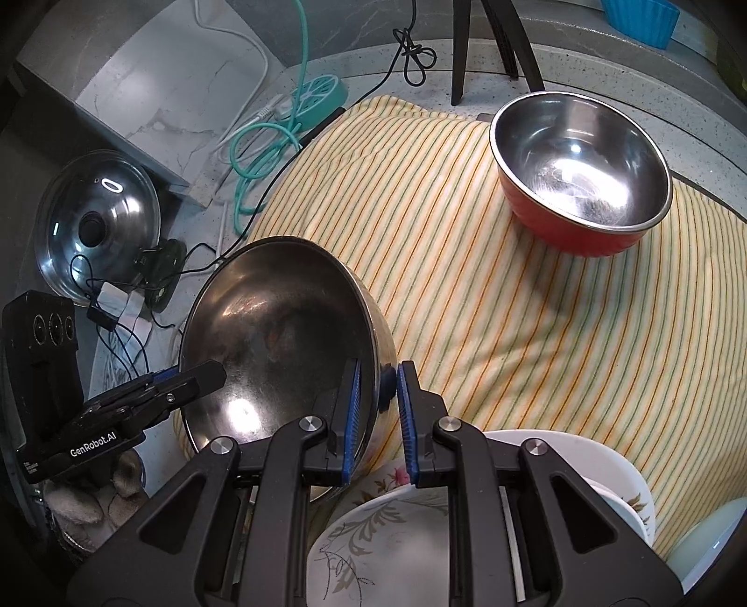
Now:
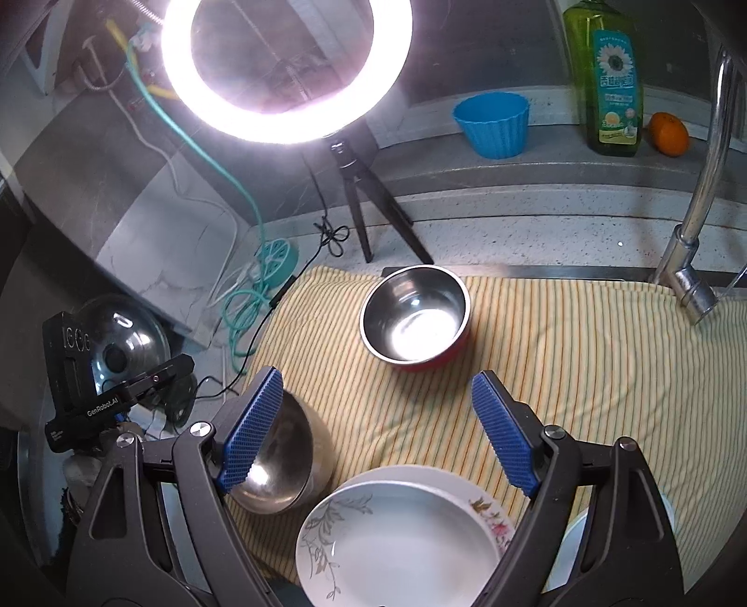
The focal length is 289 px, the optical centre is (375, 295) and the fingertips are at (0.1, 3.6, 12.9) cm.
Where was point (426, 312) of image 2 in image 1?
[585, 167]
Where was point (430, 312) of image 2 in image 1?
[591, 170]
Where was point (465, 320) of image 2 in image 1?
[665, 200]
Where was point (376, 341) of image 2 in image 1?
[515, 170]
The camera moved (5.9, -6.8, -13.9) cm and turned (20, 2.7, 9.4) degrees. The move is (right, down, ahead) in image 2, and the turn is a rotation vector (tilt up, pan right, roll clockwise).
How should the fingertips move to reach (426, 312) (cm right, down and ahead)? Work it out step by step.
Same point in image 1: (585, 167)
Lens distortion: too large to triangulate
Estimated depth ≈ 30.5 cm
Right of the camera = (x − centre x) × depth ÷ focal length = (426 − 375) × 30.5 ÷ 289 = 5.4 cm
Down from the camera = (y − centre y) × depth ÷ focal length = (312 − 295) × 30.5 ÷ 289 = 1.8 cm
Offset = (right, down, depth) − fingertips = (5.4, 1.8, 30.5) − (0.1, 3.6, 12.9) = (5.3, -1.8, 17.6) cm
Between the fingers? no
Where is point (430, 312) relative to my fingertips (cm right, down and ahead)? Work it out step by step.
Same point in image 1: (591, 170)
Lens distortion: too large to triangulate
Estimated depth ≈ 30.3 cm
Right of the camera = (x − centre x) × depth ÷ focal length = (430 − 375) × 30.3 ÷ 289 = 5.8 cm
Down from the camera = (y − centre y) × depth ÷ focal length = (312 − 295) × 30.3 ÷ 289 = 1.8 cm
Offset = (right, down, depth) − fingertips = (5.8, 1.8, 30.3) − (0.1, 3.6, 12.9) = (5.7, -1.8, 17.4) cm
Between the fingers? no
